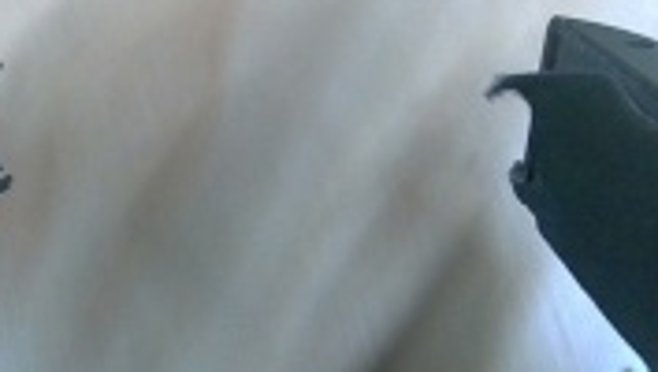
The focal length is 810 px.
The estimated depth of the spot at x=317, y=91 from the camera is 5.7 inches.
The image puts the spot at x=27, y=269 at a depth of 5.3 inches.
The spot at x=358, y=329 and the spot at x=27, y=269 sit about 2.2 inches from each other.
